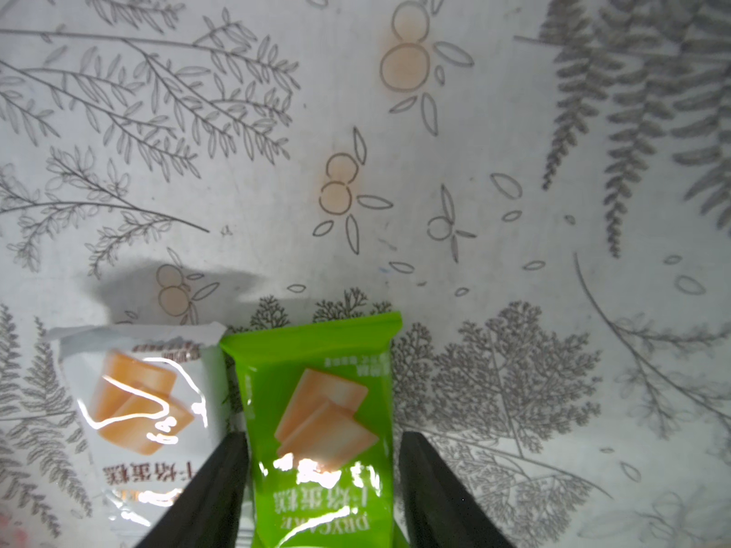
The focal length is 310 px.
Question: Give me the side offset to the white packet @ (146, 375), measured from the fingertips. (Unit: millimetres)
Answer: left by 51

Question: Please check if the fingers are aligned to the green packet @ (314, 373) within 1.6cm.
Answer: nope

